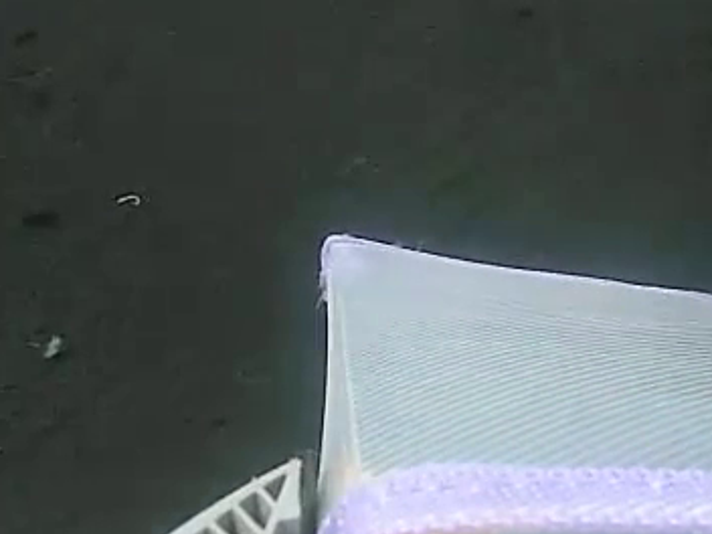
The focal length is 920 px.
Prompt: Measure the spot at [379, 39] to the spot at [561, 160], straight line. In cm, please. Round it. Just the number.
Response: 9

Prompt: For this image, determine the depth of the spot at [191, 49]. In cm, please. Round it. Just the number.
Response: 38

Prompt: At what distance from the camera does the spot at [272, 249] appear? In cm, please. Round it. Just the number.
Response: 32

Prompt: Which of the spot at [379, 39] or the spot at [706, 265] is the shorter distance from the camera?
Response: spot at [706, 265]

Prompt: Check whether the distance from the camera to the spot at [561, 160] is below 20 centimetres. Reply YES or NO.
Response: NO.

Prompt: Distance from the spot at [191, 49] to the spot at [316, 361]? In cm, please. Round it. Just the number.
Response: 15

